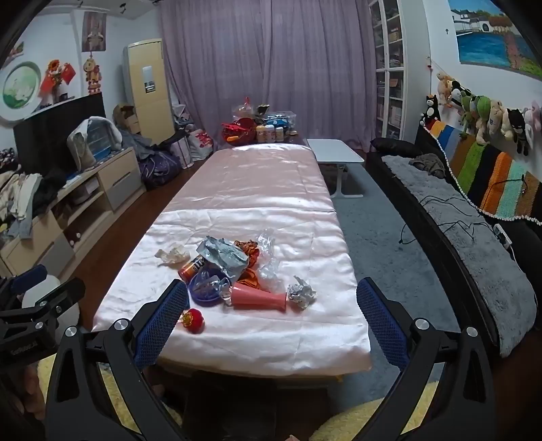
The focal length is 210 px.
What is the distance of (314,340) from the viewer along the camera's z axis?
0.272 metres

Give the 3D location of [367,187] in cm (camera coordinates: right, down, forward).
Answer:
(74.3, -27.8, 146.1)

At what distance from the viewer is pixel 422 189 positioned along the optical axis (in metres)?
0.992

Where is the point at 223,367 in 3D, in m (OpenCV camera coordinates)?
(-0.072, 0.220, 0.259)

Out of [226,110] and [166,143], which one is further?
[226,110]

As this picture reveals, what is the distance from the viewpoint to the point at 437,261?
0.738 metres

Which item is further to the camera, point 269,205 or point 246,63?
point 246,63

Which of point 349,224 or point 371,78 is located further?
point 371,78

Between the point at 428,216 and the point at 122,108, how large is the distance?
2.737 m

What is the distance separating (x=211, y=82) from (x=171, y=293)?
2677 mm

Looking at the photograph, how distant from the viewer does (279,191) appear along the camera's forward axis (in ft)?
2.138

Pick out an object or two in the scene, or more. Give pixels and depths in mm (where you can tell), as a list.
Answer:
- pink cone [261,299]: 324 mm
- foil ball [300,292]: 318 mm
- dark sofa [474,237]
- white side table [339,153]: 1356 mm

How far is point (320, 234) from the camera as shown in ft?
1.550

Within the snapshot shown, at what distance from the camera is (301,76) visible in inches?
75.24

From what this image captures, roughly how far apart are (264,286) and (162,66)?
2.569 m

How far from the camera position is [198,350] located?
26.8cm

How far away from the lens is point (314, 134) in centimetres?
229.9

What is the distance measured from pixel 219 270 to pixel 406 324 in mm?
341
